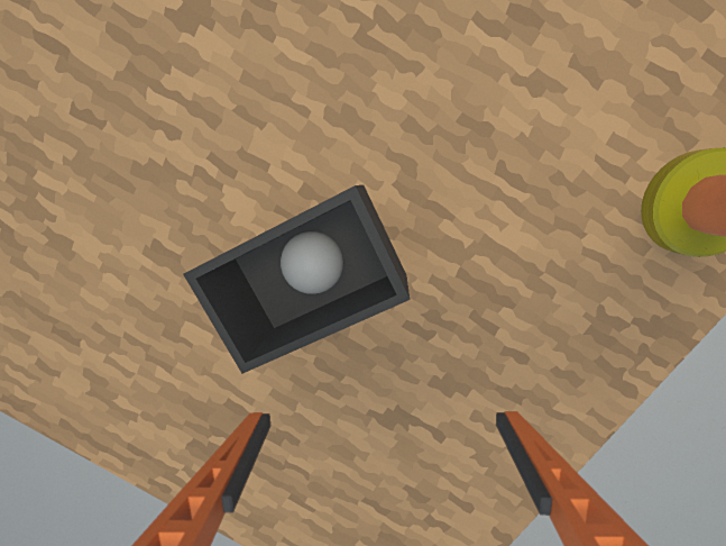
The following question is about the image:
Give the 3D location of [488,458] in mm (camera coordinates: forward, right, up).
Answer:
(427, 136, -201)

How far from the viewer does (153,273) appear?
410 millimetres

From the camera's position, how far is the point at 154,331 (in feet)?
1.392

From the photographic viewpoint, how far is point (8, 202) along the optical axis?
0.405 meters

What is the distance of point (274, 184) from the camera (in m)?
0.381

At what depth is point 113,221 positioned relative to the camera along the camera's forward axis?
1.316 ft

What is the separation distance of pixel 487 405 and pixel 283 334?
0.224m

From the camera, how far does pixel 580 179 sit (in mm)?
360

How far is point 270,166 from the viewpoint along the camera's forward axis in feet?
1.239

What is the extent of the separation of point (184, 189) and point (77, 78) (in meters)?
0.136

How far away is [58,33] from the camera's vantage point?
36.6 centimetres

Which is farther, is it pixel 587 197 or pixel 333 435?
pixel 333 435

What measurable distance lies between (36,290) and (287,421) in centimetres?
30.5

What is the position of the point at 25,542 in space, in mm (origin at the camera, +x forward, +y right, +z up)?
(1533, -1340, -1067)

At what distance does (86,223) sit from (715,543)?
1938 millimetres

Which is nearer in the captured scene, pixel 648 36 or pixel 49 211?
pixel 648 36
